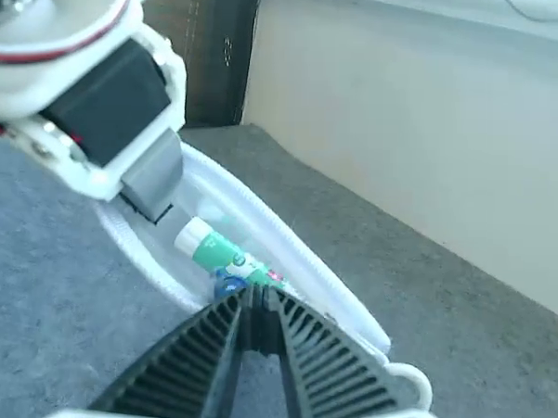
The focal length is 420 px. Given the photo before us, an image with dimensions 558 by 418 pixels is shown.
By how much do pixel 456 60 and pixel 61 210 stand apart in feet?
1.410

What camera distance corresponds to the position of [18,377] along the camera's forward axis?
251mm

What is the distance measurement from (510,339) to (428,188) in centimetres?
19.2

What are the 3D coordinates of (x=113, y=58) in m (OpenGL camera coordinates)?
(-0.044, 0.040, -0.113)

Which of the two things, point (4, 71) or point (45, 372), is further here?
point (45, 372)

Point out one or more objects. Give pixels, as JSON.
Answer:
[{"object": "blue pen", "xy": [229, 286]}, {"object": "white pull ring", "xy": [409, 375]}]

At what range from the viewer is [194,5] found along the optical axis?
0.635 metres

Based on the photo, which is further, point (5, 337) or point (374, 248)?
point (374, 248)

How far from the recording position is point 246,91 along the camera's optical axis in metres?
0.730

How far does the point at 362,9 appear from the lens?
1.707 ft

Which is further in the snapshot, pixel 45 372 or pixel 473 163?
pixel 473 163

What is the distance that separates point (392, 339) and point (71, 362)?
232 millimetres

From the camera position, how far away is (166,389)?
0.277 feet

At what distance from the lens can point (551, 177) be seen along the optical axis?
392 millimetres

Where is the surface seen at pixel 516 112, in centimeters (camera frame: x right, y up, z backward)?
(23.2, 9.4, -40.5)

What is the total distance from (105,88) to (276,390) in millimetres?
226

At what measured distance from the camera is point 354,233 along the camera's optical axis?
1.569 feet

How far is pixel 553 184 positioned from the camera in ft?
1.285
